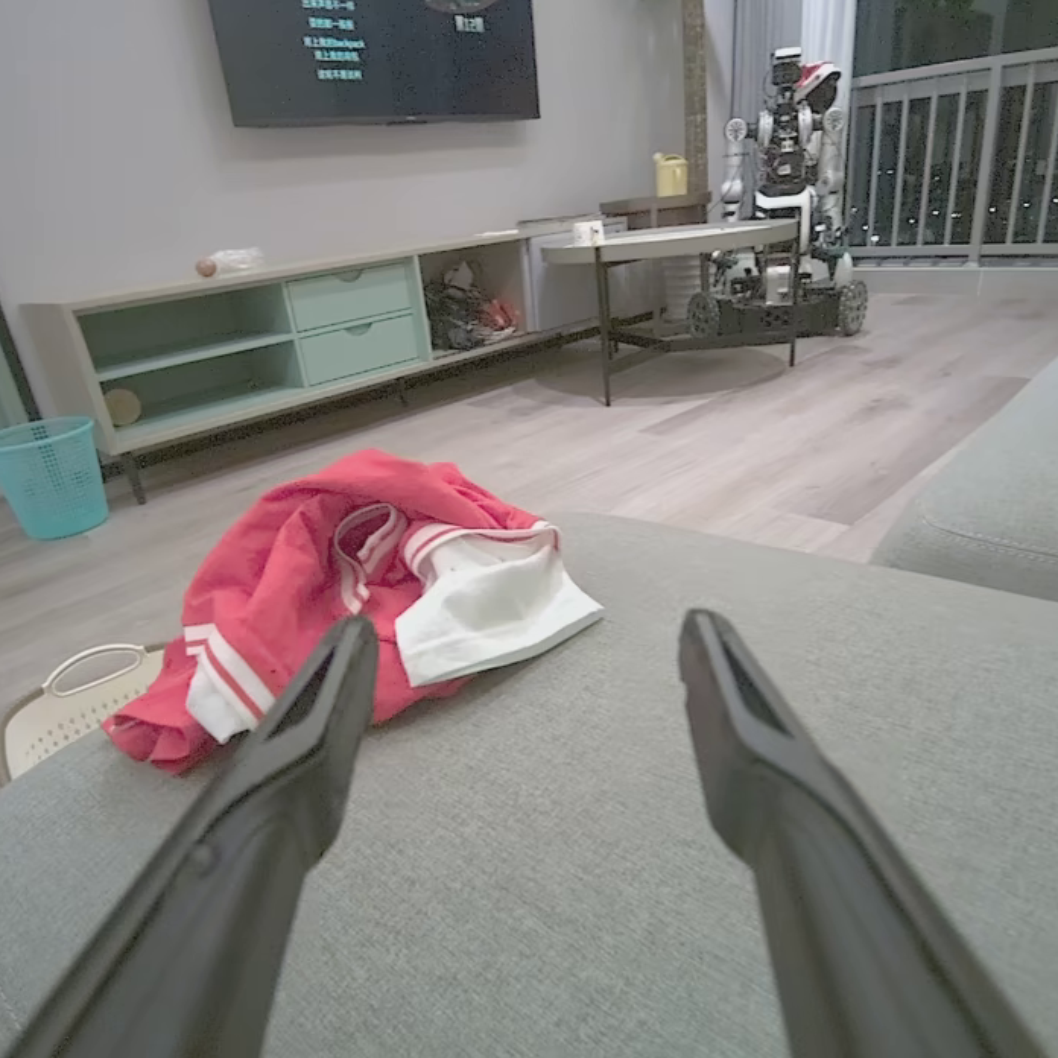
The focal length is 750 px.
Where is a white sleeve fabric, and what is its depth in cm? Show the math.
Pixel: (503, 604)
Endpoints: (472, 532), (510, 663)
Size in pixels = √((510 - 472)² + (663 - 532)²) = 136 px
Actual size ≈ 7.2 cm
Depth = focal length · actual size / size in pixels = 750 · 7.2 / 136 = 39.7 cm
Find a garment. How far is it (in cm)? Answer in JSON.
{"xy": [382, 538], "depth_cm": 41.1}
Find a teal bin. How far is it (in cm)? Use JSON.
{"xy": [44, 467], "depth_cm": 173.3}
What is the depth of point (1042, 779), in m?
0.275
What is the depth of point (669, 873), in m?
0.263
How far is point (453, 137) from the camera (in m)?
2.672
